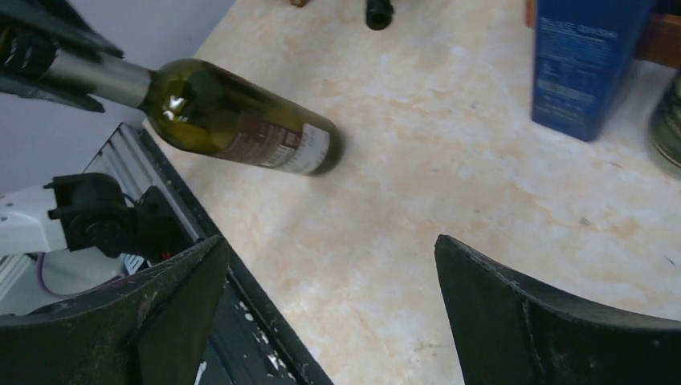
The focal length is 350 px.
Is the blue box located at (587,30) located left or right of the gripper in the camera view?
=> Right.
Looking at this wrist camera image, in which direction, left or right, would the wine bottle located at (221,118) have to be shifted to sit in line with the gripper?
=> Right.
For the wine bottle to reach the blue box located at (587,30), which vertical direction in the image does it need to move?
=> Up.
